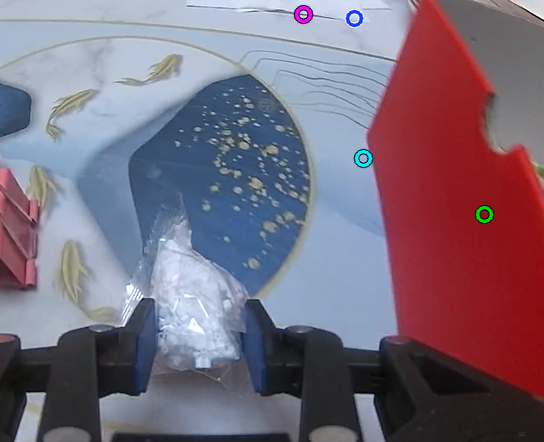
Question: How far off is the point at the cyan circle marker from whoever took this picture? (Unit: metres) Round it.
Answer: 0.28 metres.

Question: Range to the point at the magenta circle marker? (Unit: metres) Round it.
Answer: 0.37 metres.

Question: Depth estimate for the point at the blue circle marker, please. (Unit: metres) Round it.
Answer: 0.38 metres.

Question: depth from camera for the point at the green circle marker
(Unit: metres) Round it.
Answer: 0.15 metres.

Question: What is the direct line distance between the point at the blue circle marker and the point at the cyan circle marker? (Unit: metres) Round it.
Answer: 0.18 metres.

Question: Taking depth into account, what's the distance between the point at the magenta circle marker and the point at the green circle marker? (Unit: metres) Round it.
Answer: 0.29 metres.

